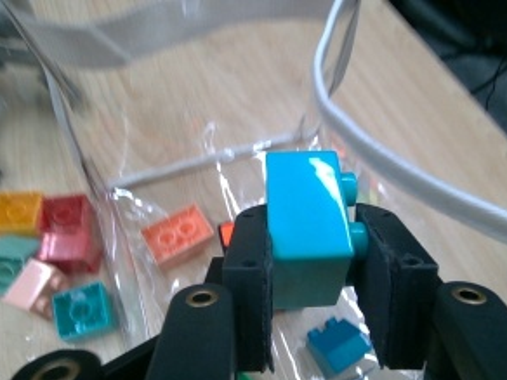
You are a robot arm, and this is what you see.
From the camera's view, which side of the cyan brick at pixel 304,216 should I push, left or right, to slide it toward the orange brick at pixel 177,233?
Right
From the camera's view, is the claim 'the orange brick at pixel 177,233 is not right of the cyan brick at pixel 304,216' mistaken?
No
Would `dist(the blue brick at pixel 337,344) < dist(the cyan brick at pixel 304,216)` evaluate to true, with dist measured from the camera?
No
Does the cyan brick at pixel 304,216 fail to be nearer the lens than the blue brick at pixel 337,344?
No
To bring the blue brick at pixel 337,344 to the middle of the view, should the image content be dragged left or right?
Left
If someone blew on the blue brick at pixel 337,344 from the side facing the middle of the photo, which way would it drift in the image, right or left?
Right
